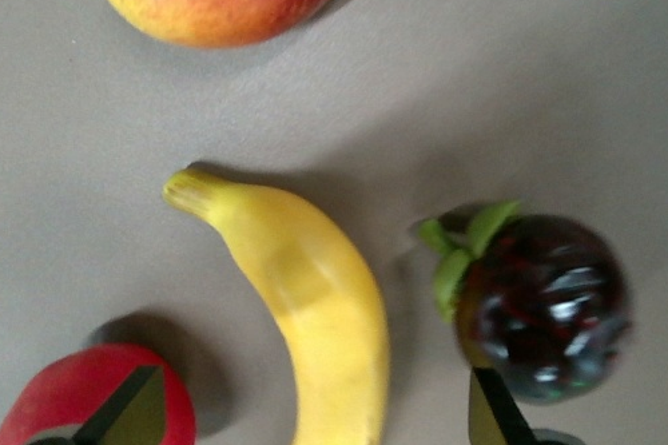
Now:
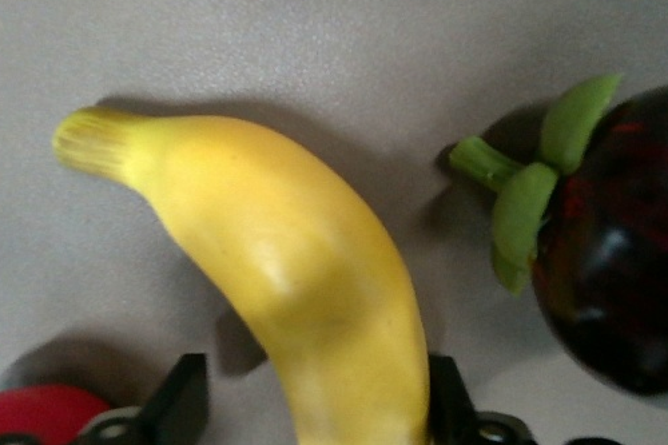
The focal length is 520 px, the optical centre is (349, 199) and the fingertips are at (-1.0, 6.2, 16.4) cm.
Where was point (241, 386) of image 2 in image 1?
[260, 360]
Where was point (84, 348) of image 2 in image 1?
[152, 321]
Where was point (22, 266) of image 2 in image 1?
[119, 261]
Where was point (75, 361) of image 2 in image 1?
[143, 329]
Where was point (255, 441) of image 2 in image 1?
[264, 401]
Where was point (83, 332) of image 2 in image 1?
[154, 310]
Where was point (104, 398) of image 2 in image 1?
[162, 357]
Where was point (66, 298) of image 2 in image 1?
[146, 286]
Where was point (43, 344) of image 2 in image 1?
[124, 316]
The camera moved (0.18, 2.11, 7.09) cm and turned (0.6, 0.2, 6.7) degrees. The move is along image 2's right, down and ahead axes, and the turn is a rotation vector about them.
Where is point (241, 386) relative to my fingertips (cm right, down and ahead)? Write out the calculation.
Same point in image 1: (260, 360)
Lens distortion: small
Corrected for the turn = (260, 360) rotated by (-0.6, -0.2, -6.7) degrees = (278, 376)
Parallax in x = 278 − 241 = 37 px
Pixels from centre = 278 − 349 = -71 px
Depth = (focal length × move right − pixels from centre × move ahead) ÷ parallax = (520 × 0.18 − (-71) × 7.09) ÷ 37 = (93.6 − (-503.39)) ÷ 37 = 596.99 ÷ 37 = 16.1 cm
Right of the camera = (x − centre x) × depth ÷ focal length = (241 − 349) × 16.1 ÷ 520 = -3.3 cm
Down from the camera = (y − centre y) × depth ÷ focal length = (386 − 199) × 16.1 ÷ 520 = 5.8 cm
Offset = (right, down, depth) − fingertips = (-3.3, 5.8, 16.1) − (-1.0, 6.2, 16.4) = (-2.3, -0.4, -0.3) cm
Would the fingertips close on that exact spot? maybe
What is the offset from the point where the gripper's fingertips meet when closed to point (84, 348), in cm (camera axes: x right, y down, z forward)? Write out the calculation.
Same point in image 1: (152, 321)
Lens distortion: small
Corrected for the turn = (152, 321) rotated by (-0.6, -0.2, -6.7) degrees = (165, 349)
Parallax in x = 165 − 84 = 81 px
Pixels from centre = 165 − 349 = -184 px
Depth = (focal length × move right − pixels from centre × move ahead) ÷ parallax = (520 × 0.18 − (-184) × 7.09) ÷ 81 = (93.6 − (-1304.56)) ÷ 81 = 1398.16 ÷ 81 = 17.3 cm
Right of the camera = (x − centre x) × depth ÷ focal length = (84 − 349) × 17.3 ÷ 520 = -8.8 cm
Down from the camera = (y − centre y) × depth ÷ focal length = (348 − 199) × 17.3 ÷ 520 = 5.0 cm
Offset = (right, down, depth) − fingertips = (-8.8, 5.0, 17.3) − (-1.0, 6.2, 16.4) = (-7.8, -1.2, 0.9) cm
Would the fingertips close on that exact spot? no
